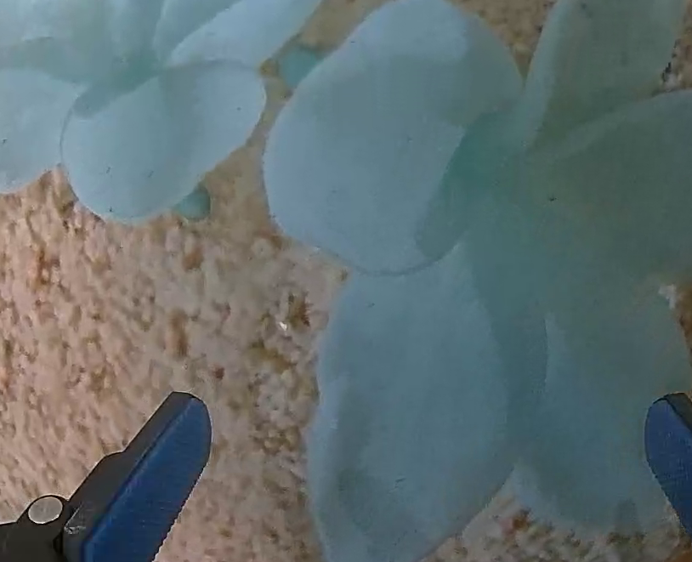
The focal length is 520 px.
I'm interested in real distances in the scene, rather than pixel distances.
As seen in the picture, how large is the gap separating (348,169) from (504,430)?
9.5 cm

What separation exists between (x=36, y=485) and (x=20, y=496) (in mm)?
12

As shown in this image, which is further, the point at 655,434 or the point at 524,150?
the point at 524,150

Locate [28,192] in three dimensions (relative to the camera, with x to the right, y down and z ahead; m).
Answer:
(-0.113, -0.028, 0.157)

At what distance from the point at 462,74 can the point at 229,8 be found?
81 mm

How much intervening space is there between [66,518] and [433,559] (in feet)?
0.411

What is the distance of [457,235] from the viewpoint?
15.4 cm

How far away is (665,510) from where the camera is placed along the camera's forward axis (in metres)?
0.155

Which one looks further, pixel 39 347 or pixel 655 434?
pixel 39 347

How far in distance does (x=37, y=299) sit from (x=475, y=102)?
0.525 ft

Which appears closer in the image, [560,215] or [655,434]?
[655,434]

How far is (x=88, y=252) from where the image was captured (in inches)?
6.17

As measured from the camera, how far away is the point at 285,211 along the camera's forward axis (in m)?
0.155

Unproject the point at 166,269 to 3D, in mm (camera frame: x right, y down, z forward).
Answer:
(-56, -3, 156)

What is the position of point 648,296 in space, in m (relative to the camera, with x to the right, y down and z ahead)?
(0.100, 0.006, 0.153)

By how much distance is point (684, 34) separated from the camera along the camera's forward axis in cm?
15.0

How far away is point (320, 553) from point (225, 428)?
0.172ft

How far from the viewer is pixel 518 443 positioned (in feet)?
0.510

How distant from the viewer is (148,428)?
0.331 ft

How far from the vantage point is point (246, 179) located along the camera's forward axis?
0.155m

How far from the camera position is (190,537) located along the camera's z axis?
0.158m
